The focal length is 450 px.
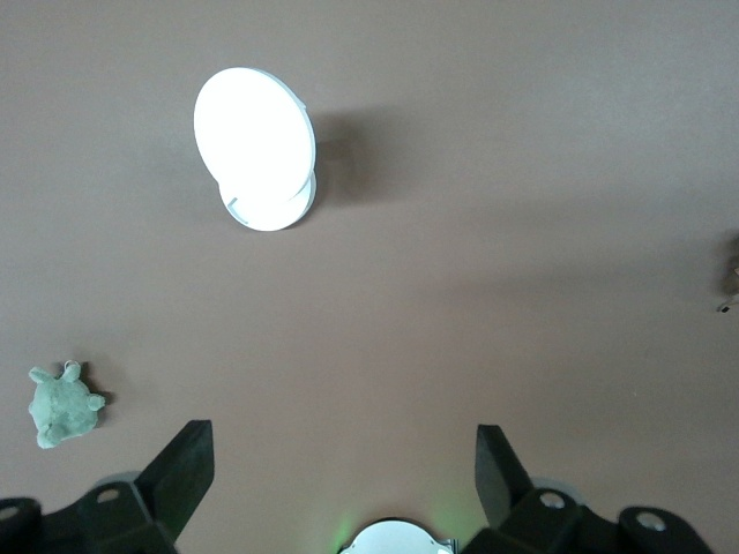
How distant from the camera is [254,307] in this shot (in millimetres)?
635

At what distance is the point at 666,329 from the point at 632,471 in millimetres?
230

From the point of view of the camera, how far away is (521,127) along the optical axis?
1.842ft

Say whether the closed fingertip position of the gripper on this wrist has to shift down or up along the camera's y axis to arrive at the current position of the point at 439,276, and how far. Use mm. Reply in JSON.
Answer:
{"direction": "up", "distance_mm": 70}

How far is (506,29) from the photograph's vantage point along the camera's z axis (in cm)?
53.5

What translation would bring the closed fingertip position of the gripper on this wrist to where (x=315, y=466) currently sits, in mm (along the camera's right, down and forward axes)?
(-79, 226, 530)

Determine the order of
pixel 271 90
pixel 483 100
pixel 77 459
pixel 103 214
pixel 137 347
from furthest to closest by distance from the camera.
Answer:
pixel 77 459, pixel 137 347, pixel 103 214, pixel 483 100, pixel 271 90

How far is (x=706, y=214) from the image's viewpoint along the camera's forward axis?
1.898 feet

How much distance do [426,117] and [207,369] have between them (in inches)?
18.56

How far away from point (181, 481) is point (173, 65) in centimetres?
57.8

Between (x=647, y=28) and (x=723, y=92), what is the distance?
0.125 metres

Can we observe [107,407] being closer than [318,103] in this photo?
No

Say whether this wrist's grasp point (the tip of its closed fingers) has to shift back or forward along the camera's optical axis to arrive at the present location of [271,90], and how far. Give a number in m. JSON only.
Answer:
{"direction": "forward", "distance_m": 0.186}

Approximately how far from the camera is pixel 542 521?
0.098 metres

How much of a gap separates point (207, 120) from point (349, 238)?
25.9cm

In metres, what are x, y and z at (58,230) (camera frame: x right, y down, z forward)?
(-0.438, -0.072, 0.616)

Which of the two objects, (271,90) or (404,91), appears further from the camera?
(404,91)

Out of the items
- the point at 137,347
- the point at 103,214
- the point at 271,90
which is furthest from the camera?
the point at 137,347

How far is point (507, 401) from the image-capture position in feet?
2.148

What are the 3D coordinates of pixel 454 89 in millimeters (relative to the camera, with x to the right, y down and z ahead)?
(101, -239, 554)

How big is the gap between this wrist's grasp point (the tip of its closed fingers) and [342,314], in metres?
0.469

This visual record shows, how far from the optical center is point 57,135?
0.584 meters

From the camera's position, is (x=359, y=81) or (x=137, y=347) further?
(x=137, y=347)

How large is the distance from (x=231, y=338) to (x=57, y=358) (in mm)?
272

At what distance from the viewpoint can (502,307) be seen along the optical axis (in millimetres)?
620

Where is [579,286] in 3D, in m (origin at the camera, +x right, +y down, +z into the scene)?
(0.281, 0.007, 0.609)

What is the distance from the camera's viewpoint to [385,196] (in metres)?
0.589
